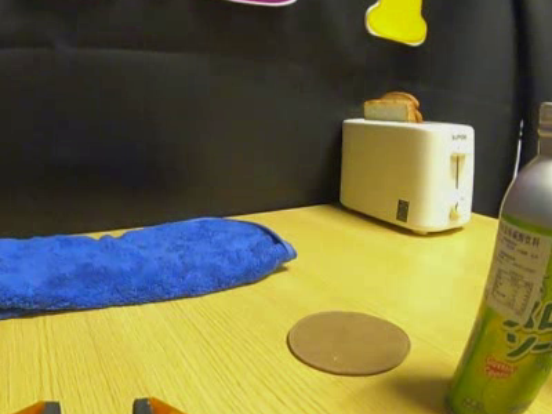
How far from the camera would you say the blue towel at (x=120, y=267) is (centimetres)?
About 37.9 centimetres from the camera.

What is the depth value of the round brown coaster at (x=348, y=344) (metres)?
Looks like 0.305 metres.

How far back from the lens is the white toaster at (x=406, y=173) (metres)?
That's 0.589 metres.

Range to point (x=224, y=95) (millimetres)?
The camera is 537 millimetres from point (x=224, y=95).

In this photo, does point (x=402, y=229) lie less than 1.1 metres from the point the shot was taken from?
yes

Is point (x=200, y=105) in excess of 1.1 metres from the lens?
no

